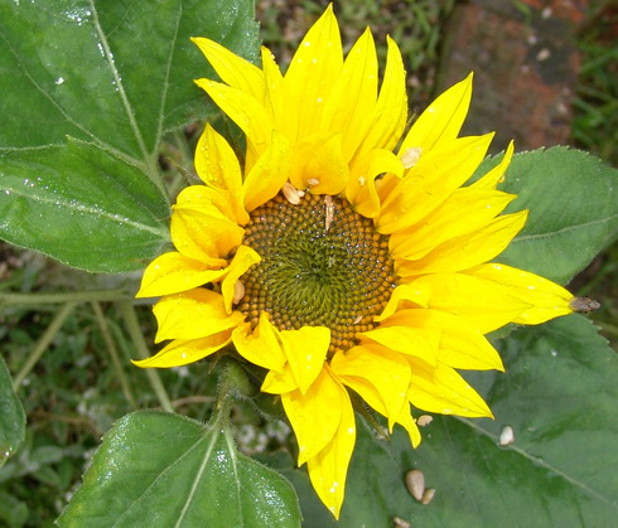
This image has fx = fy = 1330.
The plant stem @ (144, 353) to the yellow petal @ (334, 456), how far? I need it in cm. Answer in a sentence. A string stretched from the plant stem @ (144, 353) to the yellow petal @ (334, 456) would measure 13.1 cm.
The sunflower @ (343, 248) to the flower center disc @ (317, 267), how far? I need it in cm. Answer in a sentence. A string stretched from the sunflower @ (343, 248) to the flower center disc @ (317, 267) would measure 1.1 cm.
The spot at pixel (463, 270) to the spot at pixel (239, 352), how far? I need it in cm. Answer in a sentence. A string stretched from the spot at pixel (463, 270) to the spot at pixel (239, 352) would measure 7.7 cm.
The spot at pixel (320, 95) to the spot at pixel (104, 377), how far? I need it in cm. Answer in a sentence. A string stretched from the spot at pixel (320, 95) to the spot at pixel (104, 377) would measure 24.8 cm.
